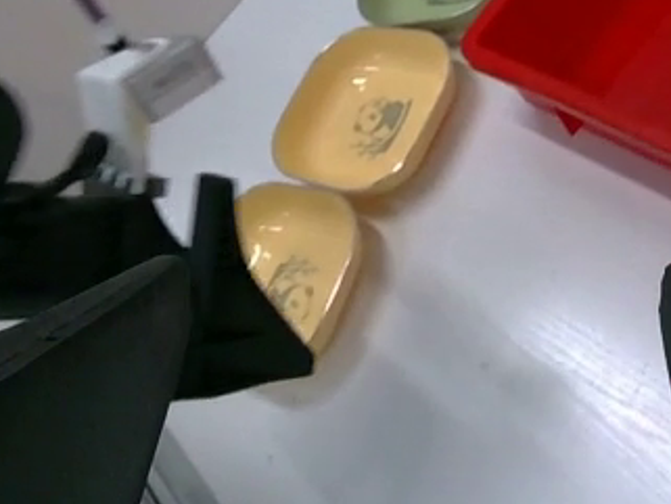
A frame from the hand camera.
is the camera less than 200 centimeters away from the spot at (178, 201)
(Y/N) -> Y
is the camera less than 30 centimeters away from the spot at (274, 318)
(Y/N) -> N
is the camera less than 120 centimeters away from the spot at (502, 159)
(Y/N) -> Y
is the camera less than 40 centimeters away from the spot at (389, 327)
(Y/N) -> N
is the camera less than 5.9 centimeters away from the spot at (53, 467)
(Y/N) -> N
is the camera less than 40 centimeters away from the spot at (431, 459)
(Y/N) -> N
